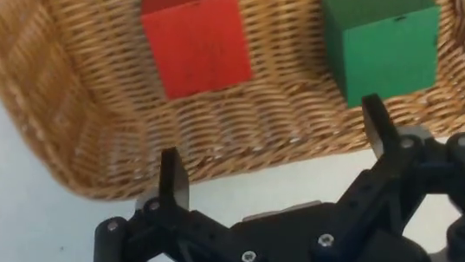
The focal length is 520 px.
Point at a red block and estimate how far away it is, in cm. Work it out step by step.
Position in the image: (194, 40)
Edge pixels: (149, 44), (243, 25)
Size in the image = √((243 − 149)² + (44 − 25)²) = 96 px
Real size ≈ 4.9 cm
Depth = focal length × real size ÷ size in the image = 520 × 4.9 ÷ 96 = 26.5 cm
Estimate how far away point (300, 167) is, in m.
0.415
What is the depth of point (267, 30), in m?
0.326
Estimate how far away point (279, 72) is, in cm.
34.7
